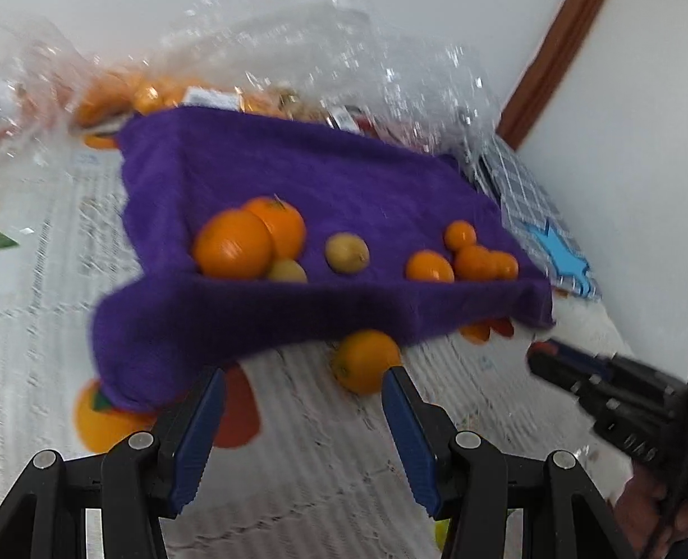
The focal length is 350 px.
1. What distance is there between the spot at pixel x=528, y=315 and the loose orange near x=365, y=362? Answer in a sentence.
The 3D distance between the spot at pixel x=528, y=315 and the loose orange near x=365, y=362 comes to 0.214 m.
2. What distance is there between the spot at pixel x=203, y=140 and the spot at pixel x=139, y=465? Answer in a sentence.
The 3D distance between the spot at pixel x=203, y=140 and the spot at pixel x=139, y=465 comes to 0.252 m.
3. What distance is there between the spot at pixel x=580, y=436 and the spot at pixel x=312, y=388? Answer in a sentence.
The 3D distance between the spot at pixel x=580, y=436 and the spot at pixel x=312, y=388 comes to 0.247 m.
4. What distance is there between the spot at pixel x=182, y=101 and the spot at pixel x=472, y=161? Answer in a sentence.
The 3D distance between the spot at pixel x=182, y=101 and the spot at pixel x=472, y=161 comes to 0.385 m.
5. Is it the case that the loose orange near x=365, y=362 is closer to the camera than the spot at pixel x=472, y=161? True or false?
true
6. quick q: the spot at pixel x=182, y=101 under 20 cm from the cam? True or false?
false
